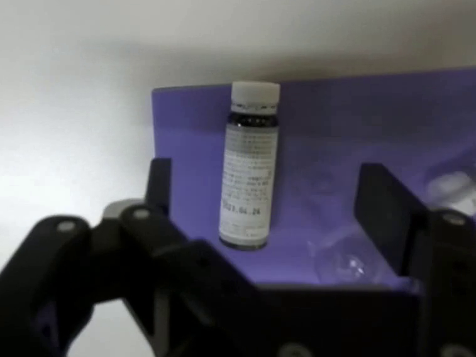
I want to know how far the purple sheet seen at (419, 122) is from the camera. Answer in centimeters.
23.0 cm.
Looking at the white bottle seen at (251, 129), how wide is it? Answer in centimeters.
2.4 cm
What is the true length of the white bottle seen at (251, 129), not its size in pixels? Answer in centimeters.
8.1 cm or so.
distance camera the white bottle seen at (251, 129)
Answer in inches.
I'd estimate 8.3 in.
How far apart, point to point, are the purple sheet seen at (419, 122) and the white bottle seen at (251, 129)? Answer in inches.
3.5 in
